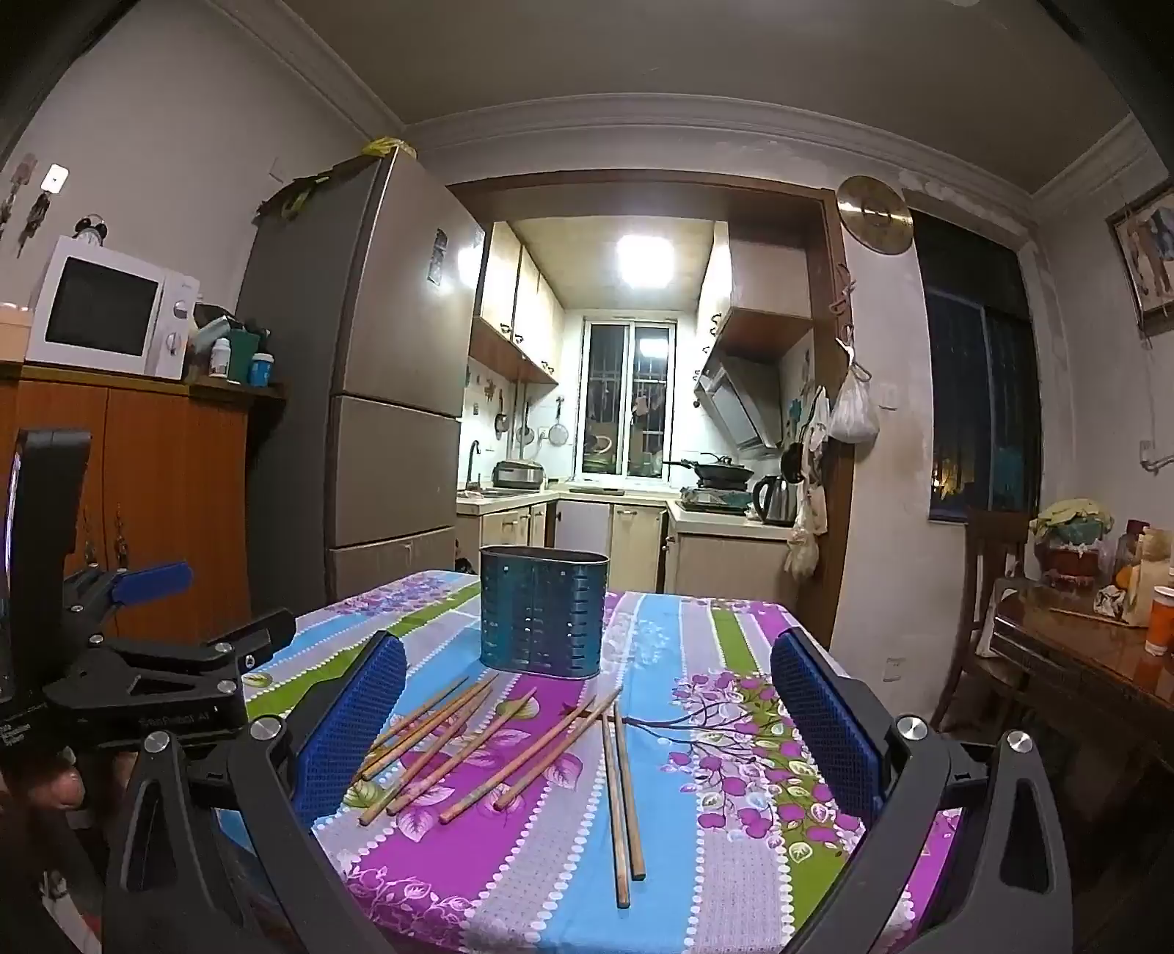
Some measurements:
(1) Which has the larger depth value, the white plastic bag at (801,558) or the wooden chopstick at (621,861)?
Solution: white plastic bag
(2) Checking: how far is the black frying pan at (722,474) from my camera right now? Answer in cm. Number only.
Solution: 228.0
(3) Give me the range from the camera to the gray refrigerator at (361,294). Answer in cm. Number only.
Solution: 88.4
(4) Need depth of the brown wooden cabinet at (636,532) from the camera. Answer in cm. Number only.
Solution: 316.9
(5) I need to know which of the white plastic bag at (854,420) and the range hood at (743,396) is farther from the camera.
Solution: range hood
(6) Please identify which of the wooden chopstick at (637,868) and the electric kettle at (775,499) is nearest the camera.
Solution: wooden chopstick
